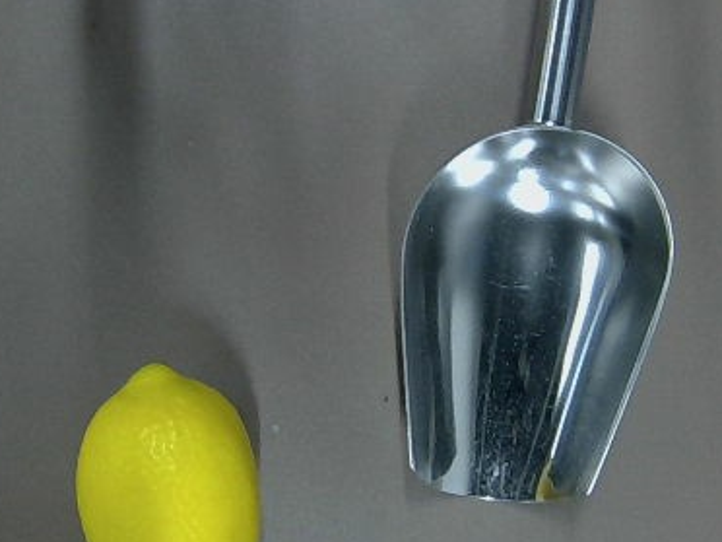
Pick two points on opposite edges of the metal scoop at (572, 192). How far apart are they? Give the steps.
Actual size ≈ 7.9 cm
Opposite edges: (459, 155), (669, 225)
Size in pixels = √((669 − 459)² + (225 − 155)²) = 221 px
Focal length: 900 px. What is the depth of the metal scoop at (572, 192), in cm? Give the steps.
Depth = focal length × actual size ÷ size in pixels = 900 × 7.9 ÷ 221 = 32.2 cm
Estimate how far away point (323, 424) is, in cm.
36.0
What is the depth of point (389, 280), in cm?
36.2
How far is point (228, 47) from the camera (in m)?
0.37
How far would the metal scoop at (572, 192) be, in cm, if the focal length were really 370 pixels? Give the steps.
Depth = focal length × actual size ÷ size in pixels = 370 × 7.9 ÷ 221 = 13.2 cm
